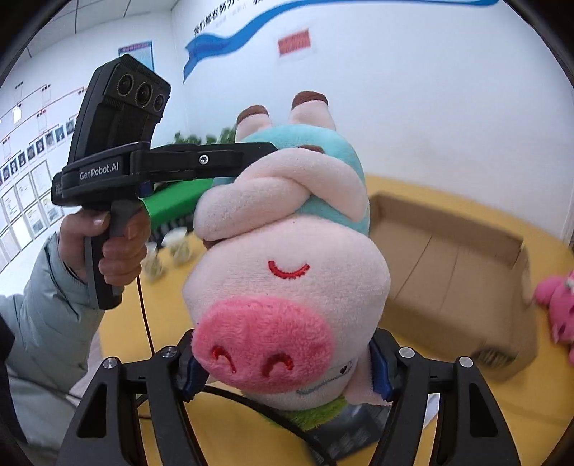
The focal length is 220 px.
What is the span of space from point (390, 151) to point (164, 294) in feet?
3.345

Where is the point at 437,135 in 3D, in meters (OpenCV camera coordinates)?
(0.609, -0.460, 0.655)

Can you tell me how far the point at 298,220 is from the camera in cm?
8.0

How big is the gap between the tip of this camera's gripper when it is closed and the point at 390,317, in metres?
0.222

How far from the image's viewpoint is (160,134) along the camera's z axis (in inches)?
73.25

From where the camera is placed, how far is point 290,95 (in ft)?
3.424

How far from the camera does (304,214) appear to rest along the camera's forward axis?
82mm

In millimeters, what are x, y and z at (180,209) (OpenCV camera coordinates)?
(-560, -206, 1048)

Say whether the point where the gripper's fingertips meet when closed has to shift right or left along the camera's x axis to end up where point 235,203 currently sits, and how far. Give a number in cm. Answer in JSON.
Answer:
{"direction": "left", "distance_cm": 2.0}

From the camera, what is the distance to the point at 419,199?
0.695m

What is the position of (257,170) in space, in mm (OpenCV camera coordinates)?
(-12, -30, 81)

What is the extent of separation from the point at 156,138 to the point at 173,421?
8.512ft

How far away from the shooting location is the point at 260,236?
78mm

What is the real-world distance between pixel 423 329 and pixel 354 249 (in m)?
0.261

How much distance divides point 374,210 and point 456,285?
0.299m

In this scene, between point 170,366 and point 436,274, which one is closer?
point 170,366

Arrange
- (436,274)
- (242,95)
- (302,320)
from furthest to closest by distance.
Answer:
(242,95) → (436,274) → (302,320)

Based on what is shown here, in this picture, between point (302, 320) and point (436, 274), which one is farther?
point (436, 274)

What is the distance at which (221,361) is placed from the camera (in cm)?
6.2

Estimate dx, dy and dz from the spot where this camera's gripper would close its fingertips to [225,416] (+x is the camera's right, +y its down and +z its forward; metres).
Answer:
(-0.086, 0.195, 0.099)

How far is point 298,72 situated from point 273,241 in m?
1.270

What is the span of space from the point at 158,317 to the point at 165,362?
413 mm

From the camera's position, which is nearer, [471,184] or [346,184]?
[346,184]

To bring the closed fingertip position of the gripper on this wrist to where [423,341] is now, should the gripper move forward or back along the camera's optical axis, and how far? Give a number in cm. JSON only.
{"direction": "forward", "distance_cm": 12.4}

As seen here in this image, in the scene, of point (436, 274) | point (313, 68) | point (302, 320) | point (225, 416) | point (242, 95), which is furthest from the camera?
point (242, 95)

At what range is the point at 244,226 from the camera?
0.261ft

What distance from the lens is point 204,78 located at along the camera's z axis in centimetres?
143.2
